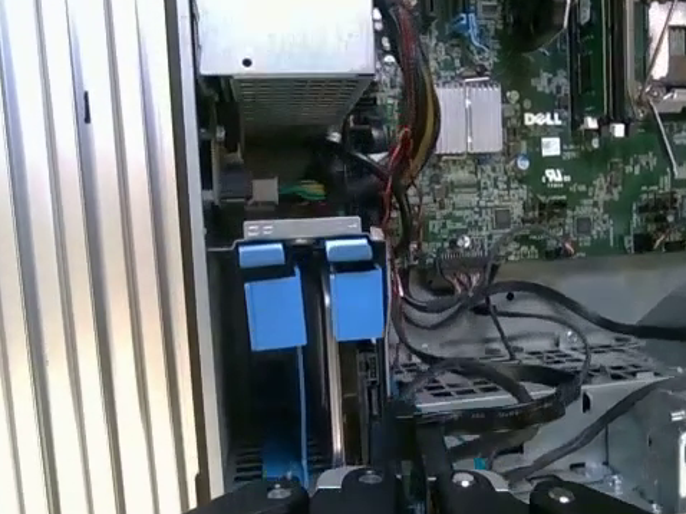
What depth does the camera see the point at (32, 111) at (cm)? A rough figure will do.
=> 34 cm
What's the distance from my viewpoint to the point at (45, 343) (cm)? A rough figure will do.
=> 34 cm
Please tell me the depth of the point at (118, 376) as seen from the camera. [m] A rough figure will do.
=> 0.35 m
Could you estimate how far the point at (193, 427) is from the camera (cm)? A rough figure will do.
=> 36 cm
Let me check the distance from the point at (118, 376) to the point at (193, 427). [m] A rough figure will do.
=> 0.06 m
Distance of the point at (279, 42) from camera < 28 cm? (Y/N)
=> Y
